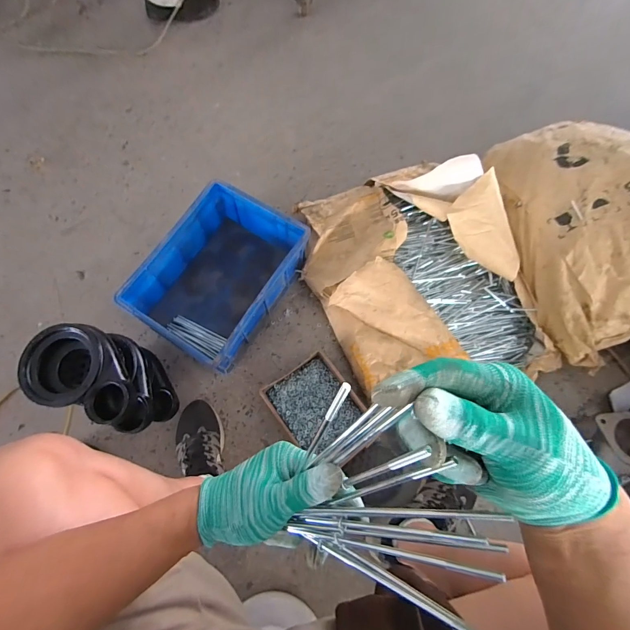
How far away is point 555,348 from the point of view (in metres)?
0.795

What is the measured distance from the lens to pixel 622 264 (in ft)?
2.374

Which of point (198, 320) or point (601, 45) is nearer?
point (198, 320)

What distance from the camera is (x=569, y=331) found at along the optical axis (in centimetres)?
75.9

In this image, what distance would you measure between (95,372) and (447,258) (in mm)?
832

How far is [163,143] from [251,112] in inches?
11.67

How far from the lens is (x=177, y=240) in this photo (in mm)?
774

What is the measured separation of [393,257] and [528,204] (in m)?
0.317

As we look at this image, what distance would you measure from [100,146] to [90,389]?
84.4 centimetres

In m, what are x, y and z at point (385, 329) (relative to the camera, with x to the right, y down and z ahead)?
(0.166, 0.039, 0.800)

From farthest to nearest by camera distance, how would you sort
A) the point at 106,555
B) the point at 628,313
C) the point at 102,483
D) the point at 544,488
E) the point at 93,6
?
the point at 93,6 > the point at 628,313 > the point at 102,483 > the point at 106,555 > the point at 544,488

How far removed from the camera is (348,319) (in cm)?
81.1

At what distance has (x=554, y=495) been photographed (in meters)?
0.184

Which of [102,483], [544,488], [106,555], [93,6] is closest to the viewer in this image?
[544,488]

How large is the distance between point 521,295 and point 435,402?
77.5 centimetres

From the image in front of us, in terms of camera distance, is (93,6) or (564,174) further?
(93,6)

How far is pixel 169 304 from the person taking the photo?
0.855 meters

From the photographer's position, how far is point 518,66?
116.0 cm

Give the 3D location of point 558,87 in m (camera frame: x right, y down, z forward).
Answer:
(0.767, -0.716, 1.143)

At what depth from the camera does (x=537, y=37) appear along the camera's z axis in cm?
119.5

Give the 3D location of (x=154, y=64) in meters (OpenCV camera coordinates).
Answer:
(-0.525, -0.807, 1.067)

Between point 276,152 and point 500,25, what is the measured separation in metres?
0.880

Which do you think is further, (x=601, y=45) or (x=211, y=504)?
(x=601, y=45)
